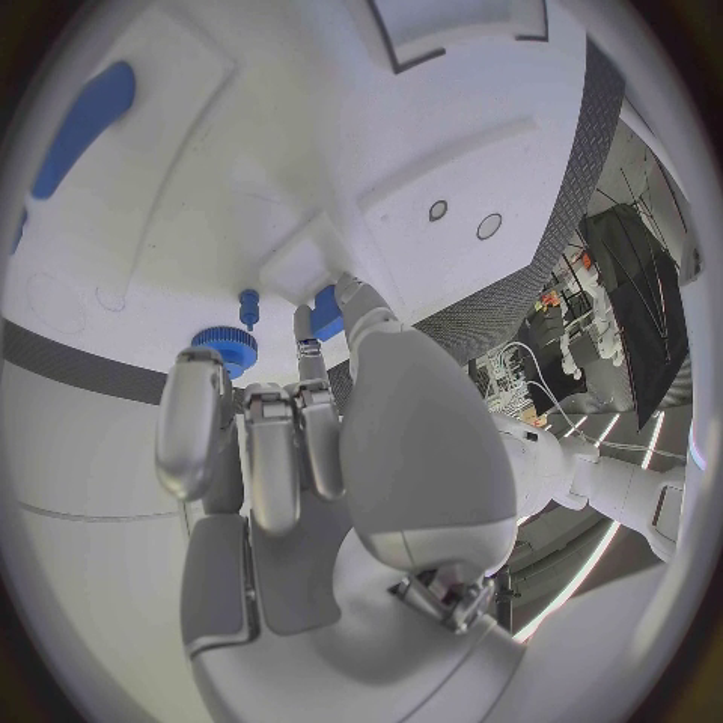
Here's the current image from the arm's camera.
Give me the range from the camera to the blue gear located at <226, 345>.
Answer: Approx. 14.9 cm
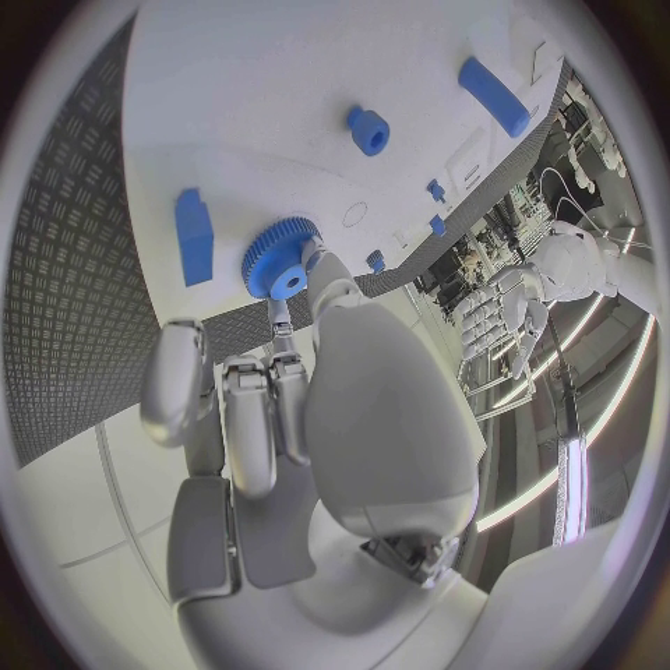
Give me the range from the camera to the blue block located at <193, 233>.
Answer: Approx. 5.0 cm
